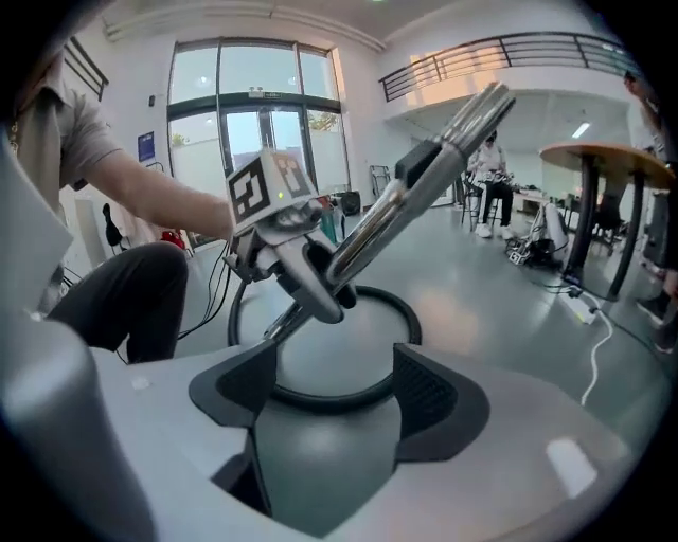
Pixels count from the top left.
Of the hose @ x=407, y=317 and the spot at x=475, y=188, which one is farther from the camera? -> the spot at x=475, y=188
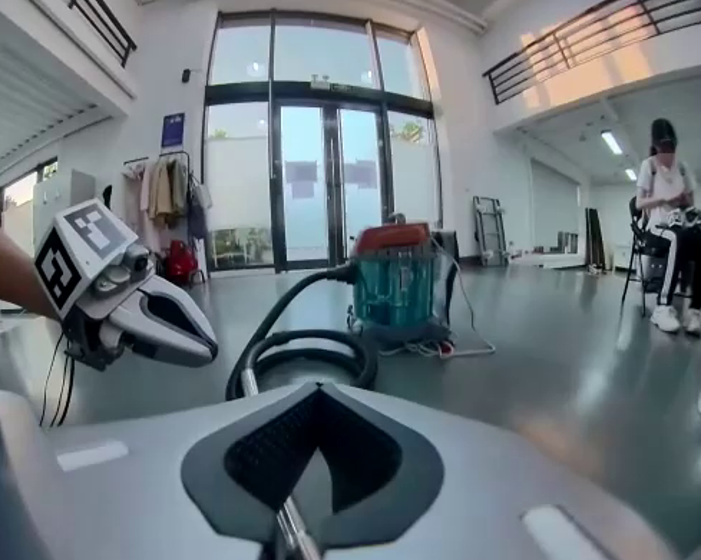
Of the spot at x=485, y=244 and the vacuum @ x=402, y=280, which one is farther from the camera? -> the spot at x=485, y=244
